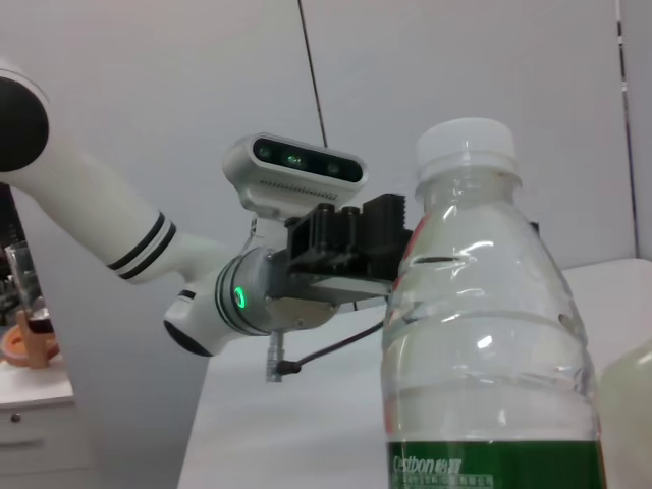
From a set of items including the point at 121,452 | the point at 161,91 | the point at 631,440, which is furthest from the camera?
the point at 121,452

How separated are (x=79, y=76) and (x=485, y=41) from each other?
1.661 feet

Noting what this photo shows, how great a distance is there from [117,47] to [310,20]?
237 mm

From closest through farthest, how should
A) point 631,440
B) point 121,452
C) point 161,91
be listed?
point 631,440 < point 161,91 < point 121,452

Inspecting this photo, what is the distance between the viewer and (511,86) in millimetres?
804

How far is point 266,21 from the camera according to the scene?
766 mm

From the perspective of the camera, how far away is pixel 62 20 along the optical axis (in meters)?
0.745

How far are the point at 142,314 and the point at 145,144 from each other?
0.739ft

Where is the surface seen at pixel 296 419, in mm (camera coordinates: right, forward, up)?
(-33, 570, -160)

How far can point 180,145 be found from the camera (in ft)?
2.588

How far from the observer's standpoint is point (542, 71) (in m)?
0.803

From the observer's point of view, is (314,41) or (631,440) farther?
(314,41)

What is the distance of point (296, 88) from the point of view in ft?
2.578

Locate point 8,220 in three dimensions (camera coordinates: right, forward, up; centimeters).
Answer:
(-166.9, 320.9, 13.1)

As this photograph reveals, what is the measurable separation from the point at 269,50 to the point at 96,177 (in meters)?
0.394

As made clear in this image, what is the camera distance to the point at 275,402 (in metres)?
0.611

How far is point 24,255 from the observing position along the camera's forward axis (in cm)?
138.7

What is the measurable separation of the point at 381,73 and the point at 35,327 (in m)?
1.018

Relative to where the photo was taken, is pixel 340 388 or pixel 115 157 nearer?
pixel 340 388

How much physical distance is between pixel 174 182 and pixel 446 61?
0.382 m

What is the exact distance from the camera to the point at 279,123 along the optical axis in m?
0.794

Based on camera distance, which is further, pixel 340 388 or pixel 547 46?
pixel 547 46

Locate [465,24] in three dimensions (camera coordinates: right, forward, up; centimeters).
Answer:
(16.7, 78.5, 27.9)
